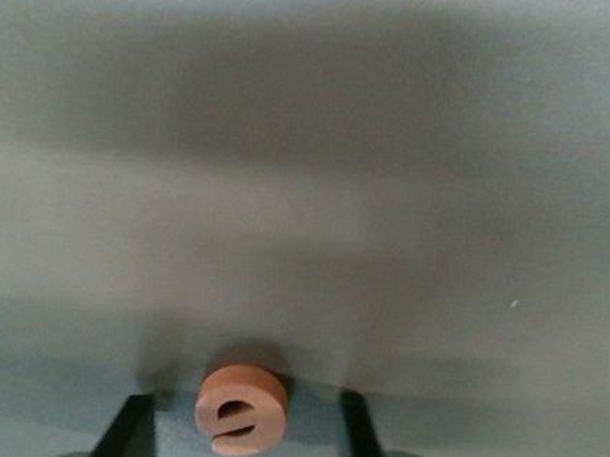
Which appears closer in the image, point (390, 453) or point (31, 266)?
point (31, 266)

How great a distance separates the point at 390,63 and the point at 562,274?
2.66 inches

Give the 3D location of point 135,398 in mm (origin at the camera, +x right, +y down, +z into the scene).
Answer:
(-47, 47, 151)

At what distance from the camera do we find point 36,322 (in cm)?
14.2

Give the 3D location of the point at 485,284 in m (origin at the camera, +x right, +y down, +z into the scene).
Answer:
(0.044, 0.014, 0.138)

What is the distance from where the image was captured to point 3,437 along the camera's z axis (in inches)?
6.30

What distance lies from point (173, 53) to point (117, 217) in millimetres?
42

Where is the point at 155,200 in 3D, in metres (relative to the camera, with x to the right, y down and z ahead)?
(-0.035, -0.006, 0.128)

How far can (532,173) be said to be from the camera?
12.5 cm

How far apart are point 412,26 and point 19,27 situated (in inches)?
3.20

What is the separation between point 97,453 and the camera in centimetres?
12.4

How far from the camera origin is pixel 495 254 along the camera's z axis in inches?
5.28

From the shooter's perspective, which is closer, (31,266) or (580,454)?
(31,266)

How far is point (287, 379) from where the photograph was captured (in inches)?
5.92

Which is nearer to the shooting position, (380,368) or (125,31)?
(125,31)

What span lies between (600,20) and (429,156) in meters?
0.043

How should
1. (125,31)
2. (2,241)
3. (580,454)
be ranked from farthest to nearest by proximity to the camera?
(580,454)
(2,241)
(125,31)

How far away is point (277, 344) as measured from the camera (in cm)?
14.5

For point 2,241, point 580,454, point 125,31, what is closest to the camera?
point 125,31

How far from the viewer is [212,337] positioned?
144 millimetres

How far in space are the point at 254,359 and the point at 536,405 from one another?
0.258 feet

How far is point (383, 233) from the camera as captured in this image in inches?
5.18
